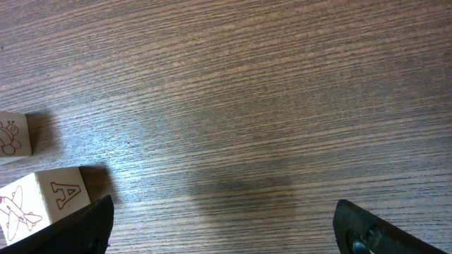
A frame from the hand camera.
> Q: in the gripper's frame, how should the end effector translate to align with the small wooden cube near (15, 137)? No need to be exact.
left by 5 inches / up by 0 inches
> Let me know the depth of the small wooden cube near (15, 137). No need to be exact.
6 inches
